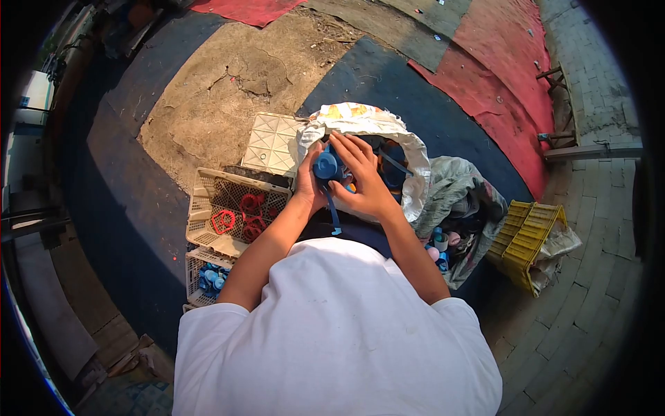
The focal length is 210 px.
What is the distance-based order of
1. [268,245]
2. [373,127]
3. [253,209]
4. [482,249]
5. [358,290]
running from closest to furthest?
1. [358,290]
2. [268,245]
3. [373,127]
4. [482,249]
5. [253,209]

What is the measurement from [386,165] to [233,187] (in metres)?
0.742

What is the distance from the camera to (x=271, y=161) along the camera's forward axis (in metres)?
1.100

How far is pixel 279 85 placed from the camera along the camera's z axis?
1353 mm

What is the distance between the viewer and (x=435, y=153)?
4.691ft

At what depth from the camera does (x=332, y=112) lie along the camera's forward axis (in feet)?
1.829

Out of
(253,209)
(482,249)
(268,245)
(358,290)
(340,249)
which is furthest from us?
(253,209)

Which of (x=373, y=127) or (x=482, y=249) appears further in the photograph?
(x=482, y=249)

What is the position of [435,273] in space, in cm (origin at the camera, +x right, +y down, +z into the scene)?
(22.0, 12.8, 37.0)

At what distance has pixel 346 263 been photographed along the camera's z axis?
0.320 metres

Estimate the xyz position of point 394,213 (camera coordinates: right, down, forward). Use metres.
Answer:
(0.129, 0.007, 0.382)

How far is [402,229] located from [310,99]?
130.4 cm

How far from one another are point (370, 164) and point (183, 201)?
165.5 cm

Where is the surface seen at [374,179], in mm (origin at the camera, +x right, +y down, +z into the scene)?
(88, -53, 368)

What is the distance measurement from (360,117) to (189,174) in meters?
1.457

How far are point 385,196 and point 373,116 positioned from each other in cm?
27.5

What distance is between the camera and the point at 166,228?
1.467 m

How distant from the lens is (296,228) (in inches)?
16.96

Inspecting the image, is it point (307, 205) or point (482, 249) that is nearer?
point (307, 205)

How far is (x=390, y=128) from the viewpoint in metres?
0.516

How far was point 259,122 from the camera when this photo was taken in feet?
3.507

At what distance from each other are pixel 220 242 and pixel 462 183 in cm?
104.6

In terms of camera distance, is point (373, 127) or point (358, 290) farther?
point (373, 127)
